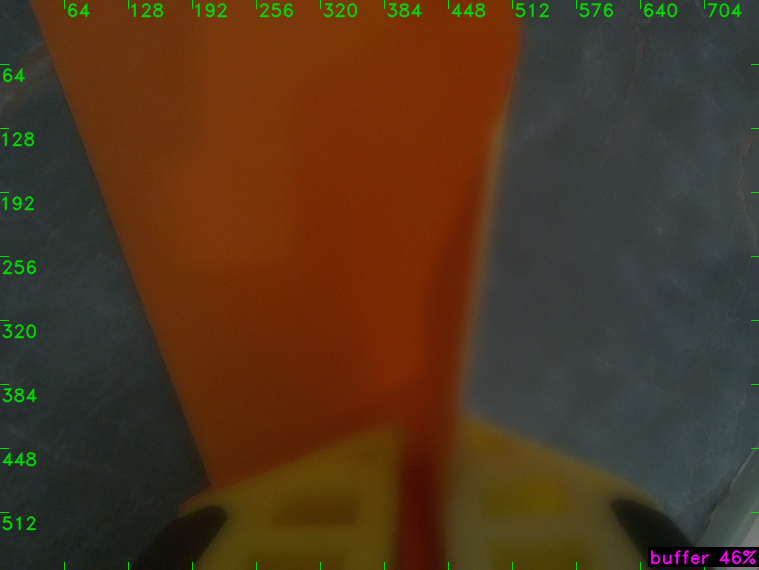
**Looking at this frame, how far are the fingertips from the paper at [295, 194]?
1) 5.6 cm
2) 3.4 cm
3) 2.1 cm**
1

